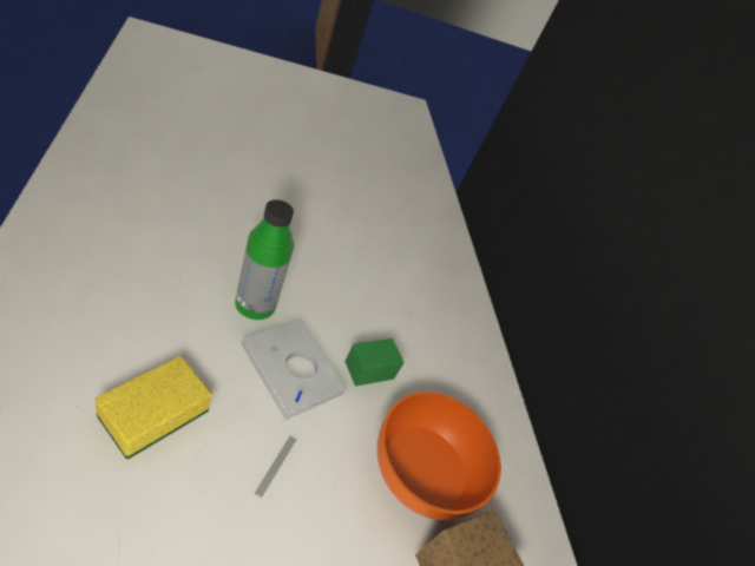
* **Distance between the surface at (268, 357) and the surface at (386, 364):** 13.7 centimetres
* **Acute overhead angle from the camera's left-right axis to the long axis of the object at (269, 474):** 68°
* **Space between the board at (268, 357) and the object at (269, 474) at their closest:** 2.0 centimetres
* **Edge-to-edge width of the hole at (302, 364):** 3.8 centimetres
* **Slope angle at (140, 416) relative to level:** 0°
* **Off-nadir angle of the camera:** 48°
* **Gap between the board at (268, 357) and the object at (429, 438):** 6.1 centimetres
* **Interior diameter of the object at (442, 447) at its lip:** 12.8 centimetres
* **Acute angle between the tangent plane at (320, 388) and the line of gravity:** 90°
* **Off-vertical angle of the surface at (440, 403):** 7°
